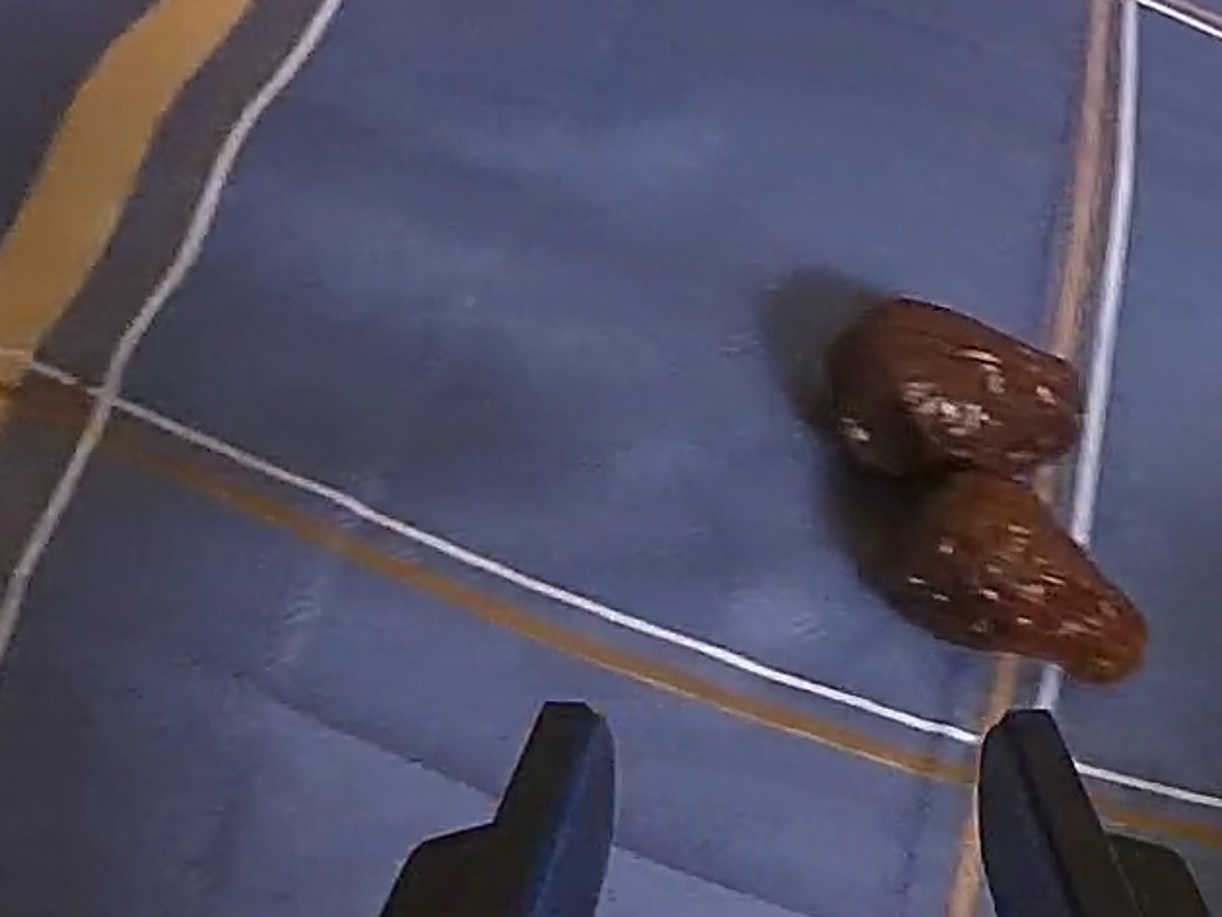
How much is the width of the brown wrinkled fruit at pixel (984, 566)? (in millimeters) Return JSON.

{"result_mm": 27}

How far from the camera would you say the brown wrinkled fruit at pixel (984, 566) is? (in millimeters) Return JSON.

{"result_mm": 210}

